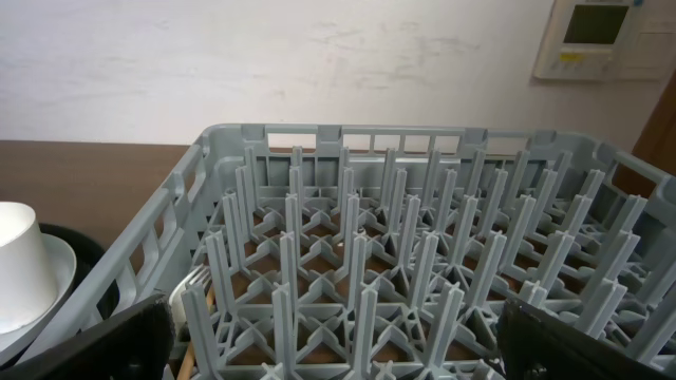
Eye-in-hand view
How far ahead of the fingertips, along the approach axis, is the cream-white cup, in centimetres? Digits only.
12.2
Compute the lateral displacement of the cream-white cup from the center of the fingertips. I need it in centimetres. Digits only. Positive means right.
-22.1
